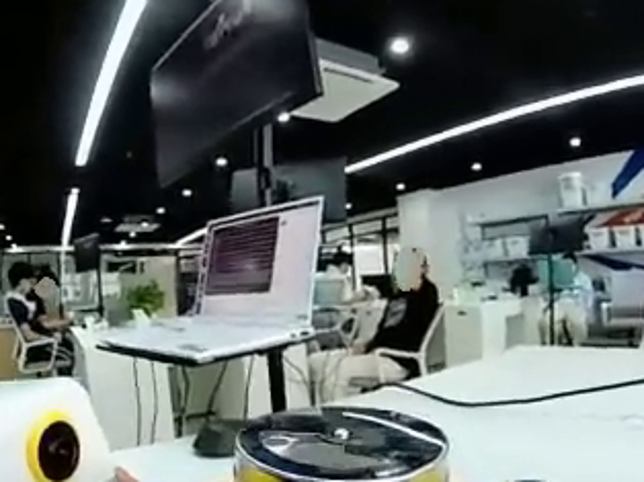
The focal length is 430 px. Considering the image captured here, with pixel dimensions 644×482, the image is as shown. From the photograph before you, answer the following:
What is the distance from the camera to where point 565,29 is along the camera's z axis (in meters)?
2.749

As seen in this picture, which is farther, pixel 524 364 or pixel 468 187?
pixel 468 187

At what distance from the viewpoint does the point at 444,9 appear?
2.740 metres

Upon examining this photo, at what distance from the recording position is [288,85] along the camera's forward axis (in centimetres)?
67.5

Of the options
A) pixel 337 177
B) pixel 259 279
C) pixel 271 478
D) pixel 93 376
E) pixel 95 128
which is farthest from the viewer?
pixel 95 128

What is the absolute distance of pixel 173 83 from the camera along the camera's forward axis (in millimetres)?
964

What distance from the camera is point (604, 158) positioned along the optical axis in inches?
176.28

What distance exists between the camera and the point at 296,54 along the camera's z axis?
656mm

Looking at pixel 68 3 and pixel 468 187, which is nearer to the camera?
pixel 68 3

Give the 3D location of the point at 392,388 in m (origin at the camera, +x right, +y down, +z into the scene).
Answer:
(0.127, 0.265, 0.741)

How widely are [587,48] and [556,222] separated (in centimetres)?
160.7

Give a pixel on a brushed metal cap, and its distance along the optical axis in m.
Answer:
(341, 472), 0.075 m

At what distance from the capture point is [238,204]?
2195 mm

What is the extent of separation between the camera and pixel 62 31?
2459mm

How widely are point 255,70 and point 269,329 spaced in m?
0.460

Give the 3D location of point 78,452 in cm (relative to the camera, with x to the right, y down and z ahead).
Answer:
(-8.9, 7.2, 12.4)

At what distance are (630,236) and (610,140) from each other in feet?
4.048

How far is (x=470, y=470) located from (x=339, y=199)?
5.711ft
